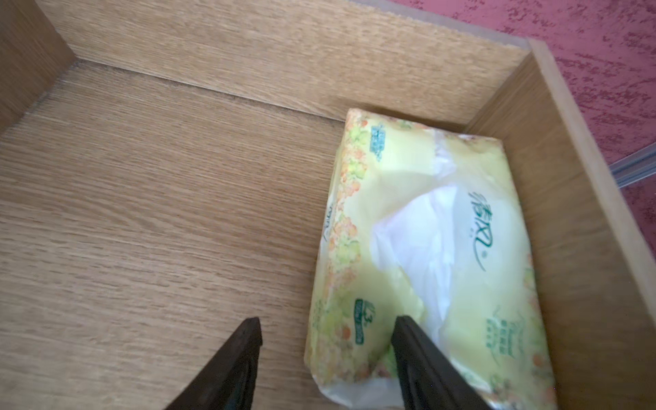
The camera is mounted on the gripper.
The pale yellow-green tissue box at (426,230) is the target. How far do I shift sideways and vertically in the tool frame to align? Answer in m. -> You'd move 0.043m right and 0.033m up.
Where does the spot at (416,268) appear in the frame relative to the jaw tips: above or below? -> In the frame, the spot at (416,268) is above the jaw tips.
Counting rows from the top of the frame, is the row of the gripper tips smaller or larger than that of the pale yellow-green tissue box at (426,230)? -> The row number is larger for the gripper tips.
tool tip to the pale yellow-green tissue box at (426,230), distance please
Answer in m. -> The gap is 0.058m.
